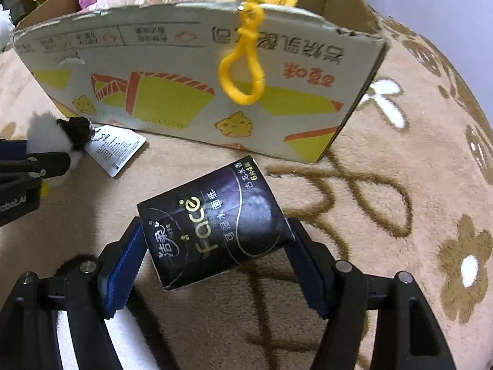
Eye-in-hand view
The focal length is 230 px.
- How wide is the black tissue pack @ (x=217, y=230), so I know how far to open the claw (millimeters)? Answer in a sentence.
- The real-world width of the black tissue pack @ (x=217, y=230) is close to 44 mm.
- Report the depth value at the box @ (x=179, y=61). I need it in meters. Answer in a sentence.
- Relative to the camera, the box @ (x=179, y=61) sits at a depth of 0.105 m.
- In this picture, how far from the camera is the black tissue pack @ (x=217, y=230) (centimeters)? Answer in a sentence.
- The camera sees the black tissue pack @ (x=217, y=230) at a depth of 9.7 cm.
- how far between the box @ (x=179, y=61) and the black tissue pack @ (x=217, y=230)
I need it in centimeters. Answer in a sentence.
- In the real scene, the box @ (x=179, y=61) and the black tissue pack @ (x=217, y=230) are separated by 8.1 cm, point to point.
